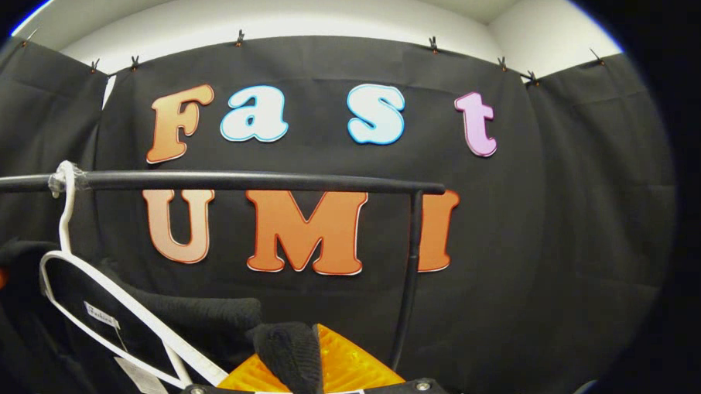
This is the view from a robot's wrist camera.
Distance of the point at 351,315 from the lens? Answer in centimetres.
77
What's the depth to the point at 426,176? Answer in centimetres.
82
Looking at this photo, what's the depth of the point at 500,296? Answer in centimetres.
84
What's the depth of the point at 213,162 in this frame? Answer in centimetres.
75
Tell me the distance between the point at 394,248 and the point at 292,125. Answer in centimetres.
57
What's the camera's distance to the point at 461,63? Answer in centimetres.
87
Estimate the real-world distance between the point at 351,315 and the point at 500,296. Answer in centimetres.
66
